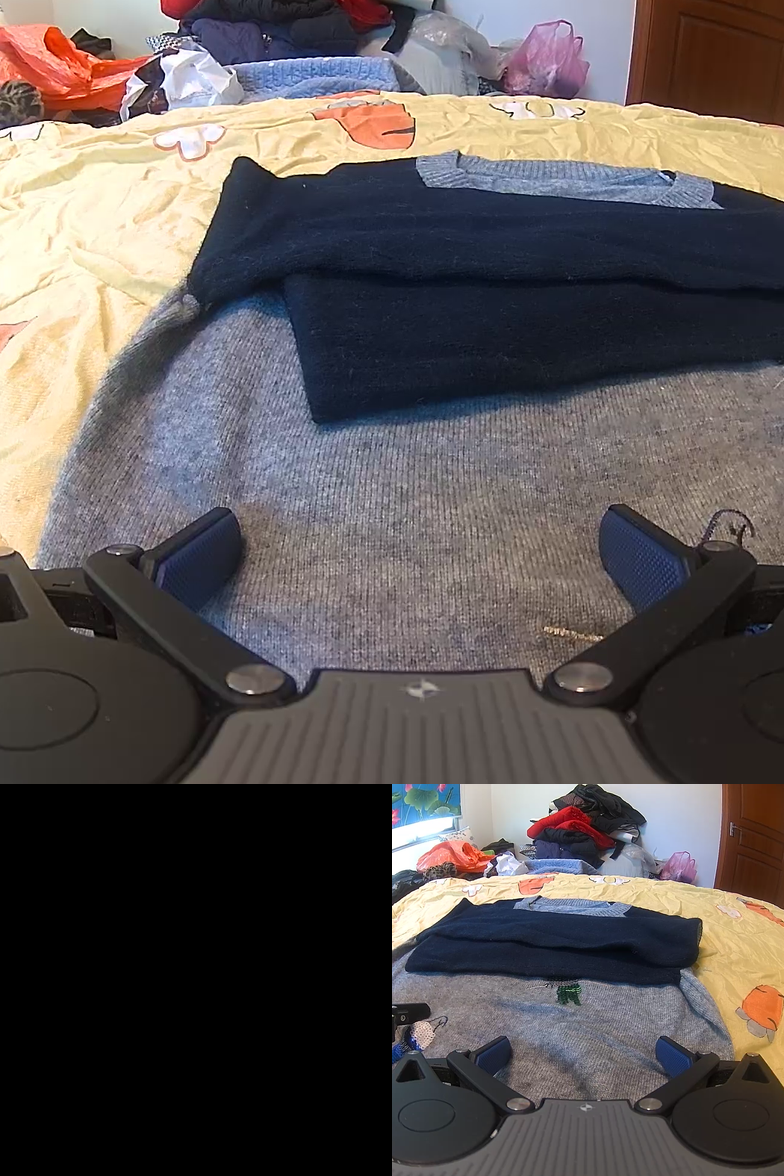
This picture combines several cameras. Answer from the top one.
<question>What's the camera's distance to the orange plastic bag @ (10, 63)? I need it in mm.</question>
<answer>The depth of the orange plastic bag @ (10, 63) is 619 millimetres.</answer>
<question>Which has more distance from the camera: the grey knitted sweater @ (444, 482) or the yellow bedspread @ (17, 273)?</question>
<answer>Of the two, the yellow bedspread @ (17, 273) and the grey knitted sweater @ (444, 482), the farther is the yellow bedspread.</answer>
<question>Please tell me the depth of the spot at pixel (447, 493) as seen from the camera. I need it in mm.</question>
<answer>Seen from the camera, the spot at pixel (447, 493) lies at a depth of 154 millimetres.</answer>
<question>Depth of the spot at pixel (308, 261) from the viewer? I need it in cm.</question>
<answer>The spot at pixel (308, 261) has a depth from the camera of 22.1 centimetres.</answer>
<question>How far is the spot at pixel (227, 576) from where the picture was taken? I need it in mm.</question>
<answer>From where the picture was taken, the spot at pixel (227, 576) is about 131 millimetres away.</answer>
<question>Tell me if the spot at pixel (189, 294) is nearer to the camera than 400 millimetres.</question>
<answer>Yes</answer>
